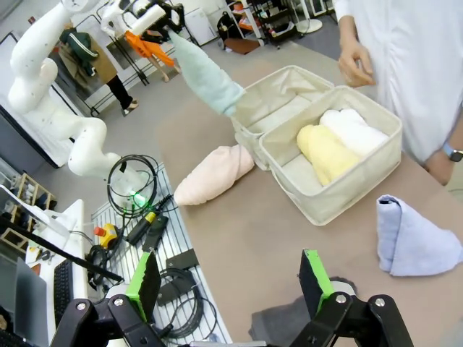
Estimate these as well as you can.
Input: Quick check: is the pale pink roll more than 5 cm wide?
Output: Yes
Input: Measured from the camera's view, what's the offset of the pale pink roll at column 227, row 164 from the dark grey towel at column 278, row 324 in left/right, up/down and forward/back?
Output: Left 9.6 cm, then up 30.3 cm, then forward 28.2 cm
